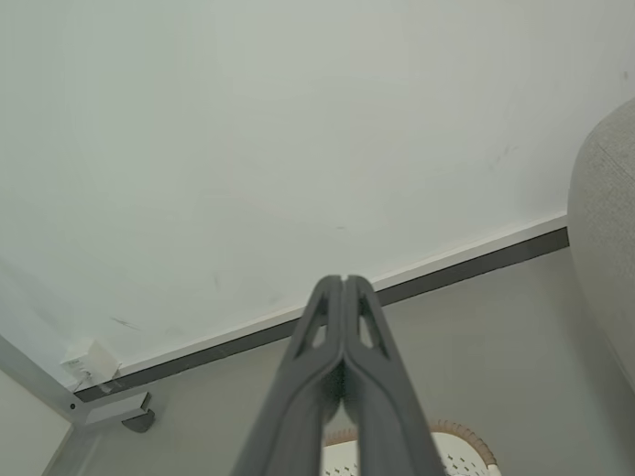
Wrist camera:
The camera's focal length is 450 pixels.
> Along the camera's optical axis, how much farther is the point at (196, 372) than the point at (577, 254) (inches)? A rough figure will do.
22 inches
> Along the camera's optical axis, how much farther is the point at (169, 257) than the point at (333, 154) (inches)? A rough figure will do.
6 inches
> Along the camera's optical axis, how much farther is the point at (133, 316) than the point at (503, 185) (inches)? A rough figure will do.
11 inches
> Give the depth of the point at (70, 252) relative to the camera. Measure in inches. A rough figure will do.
35 inches
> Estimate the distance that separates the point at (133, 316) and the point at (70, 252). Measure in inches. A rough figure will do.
7 inches
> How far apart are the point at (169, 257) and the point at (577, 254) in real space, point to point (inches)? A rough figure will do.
27 inches
